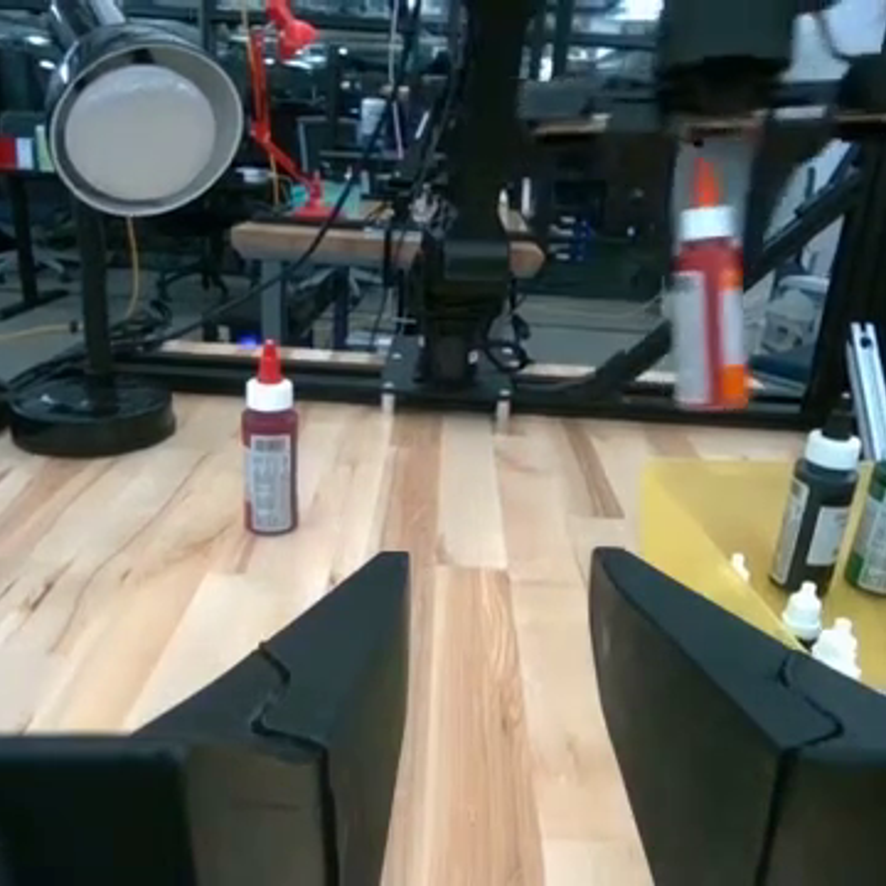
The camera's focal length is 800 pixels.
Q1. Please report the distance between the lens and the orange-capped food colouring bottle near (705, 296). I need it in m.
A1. 0.384 m

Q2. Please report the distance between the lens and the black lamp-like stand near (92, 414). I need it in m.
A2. 0.608 m

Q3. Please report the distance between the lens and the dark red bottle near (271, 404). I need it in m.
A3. 0.480 m

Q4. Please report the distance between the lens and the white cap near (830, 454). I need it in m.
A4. 0.450 m

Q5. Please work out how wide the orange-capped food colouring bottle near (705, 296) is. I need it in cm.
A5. 3.2 cm

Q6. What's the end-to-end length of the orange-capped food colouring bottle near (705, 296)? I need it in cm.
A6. 11.8 cm

